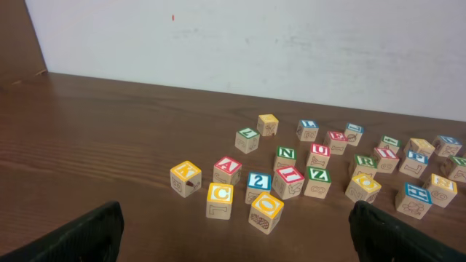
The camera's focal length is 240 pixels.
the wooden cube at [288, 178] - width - 5 cm
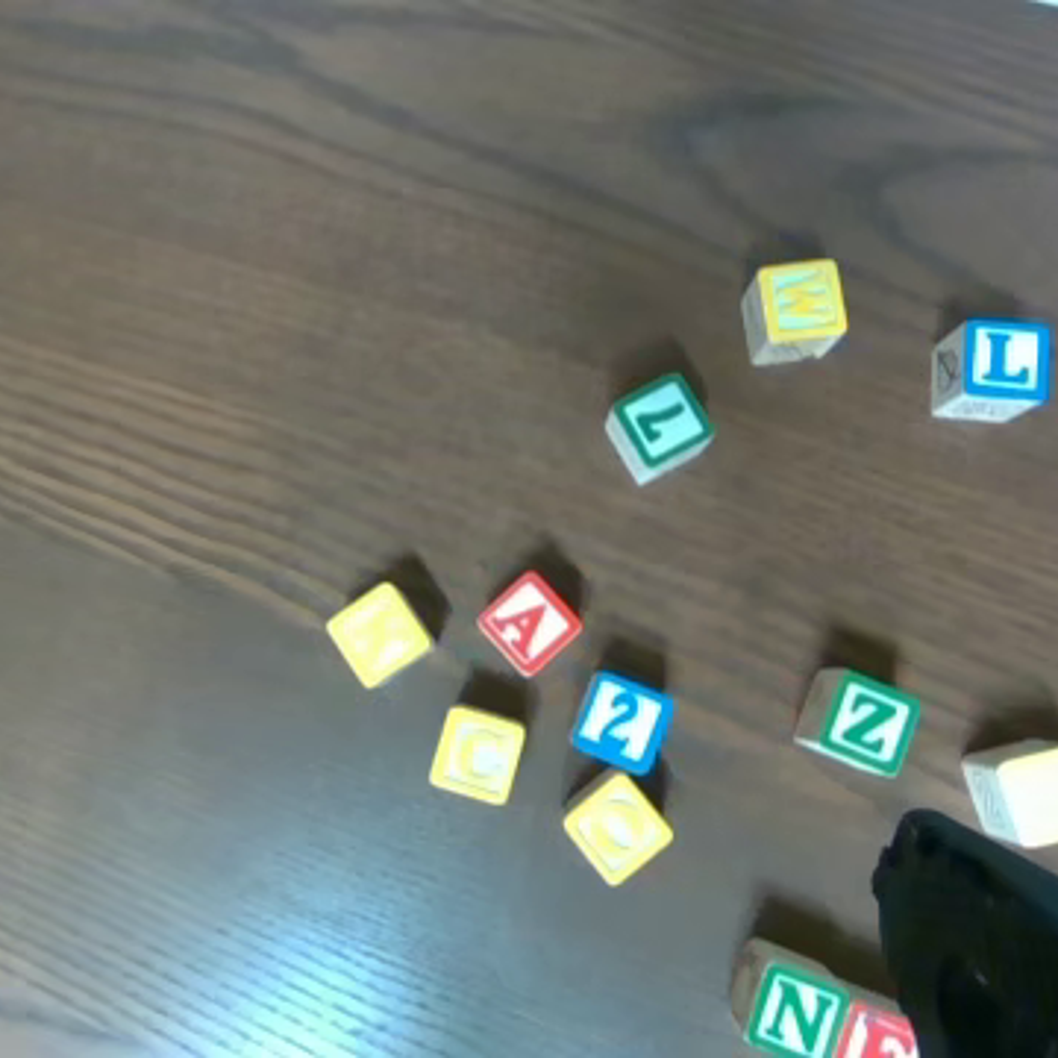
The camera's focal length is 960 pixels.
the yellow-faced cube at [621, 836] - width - 3 cm
